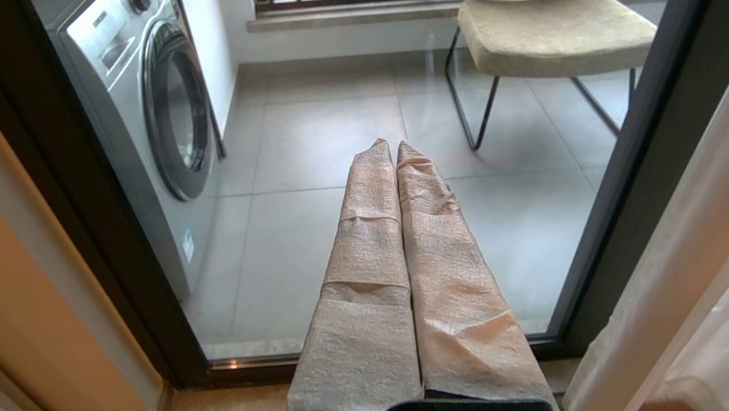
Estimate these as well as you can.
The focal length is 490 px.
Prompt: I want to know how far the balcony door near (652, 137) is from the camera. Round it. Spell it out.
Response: sixty-nine centimetres

